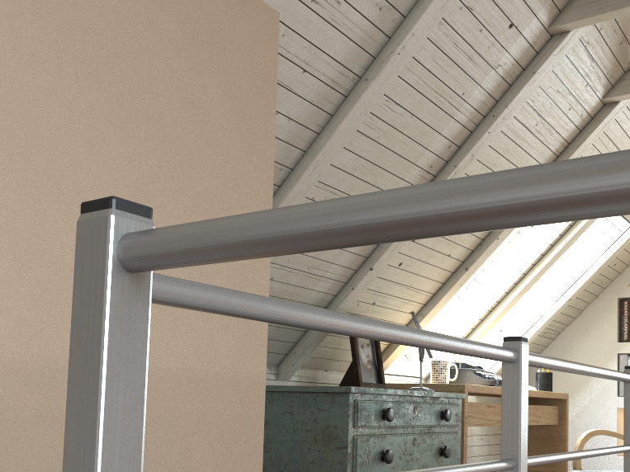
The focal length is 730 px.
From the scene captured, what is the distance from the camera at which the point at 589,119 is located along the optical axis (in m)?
2.84

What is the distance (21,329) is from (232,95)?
65 centimetres

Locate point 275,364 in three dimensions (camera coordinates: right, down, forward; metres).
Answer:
(-0.15, 0.49, 2.74)

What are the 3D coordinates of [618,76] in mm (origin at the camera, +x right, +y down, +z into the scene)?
(1113, -580, 2742)

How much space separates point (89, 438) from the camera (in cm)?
40

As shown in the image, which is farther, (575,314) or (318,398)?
(575,314)

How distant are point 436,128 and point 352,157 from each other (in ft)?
1.05

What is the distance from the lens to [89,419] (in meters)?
0.40

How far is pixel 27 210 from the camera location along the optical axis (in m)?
1.10

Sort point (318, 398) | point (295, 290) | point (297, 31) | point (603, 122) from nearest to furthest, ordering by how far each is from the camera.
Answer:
point (297, 31), point (318, 398), point (295, 290), point (603, 122)

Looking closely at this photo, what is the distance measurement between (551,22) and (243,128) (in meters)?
1.25

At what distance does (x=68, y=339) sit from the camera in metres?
1.12

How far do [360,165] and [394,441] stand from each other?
0.89 meters

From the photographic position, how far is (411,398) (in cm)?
244

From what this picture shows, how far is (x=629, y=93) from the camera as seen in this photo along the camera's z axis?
273cm

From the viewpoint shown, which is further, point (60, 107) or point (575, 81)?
point (575, 81)

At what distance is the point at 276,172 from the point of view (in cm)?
206

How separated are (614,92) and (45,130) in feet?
7.37

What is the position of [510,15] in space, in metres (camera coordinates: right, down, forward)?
(0.56, -0.63, 2.19)

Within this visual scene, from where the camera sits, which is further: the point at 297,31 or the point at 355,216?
the point at 297,31

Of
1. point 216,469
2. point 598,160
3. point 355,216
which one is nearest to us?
point 598,160

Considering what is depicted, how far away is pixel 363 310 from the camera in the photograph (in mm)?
2842

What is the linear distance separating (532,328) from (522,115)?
5.89 feet
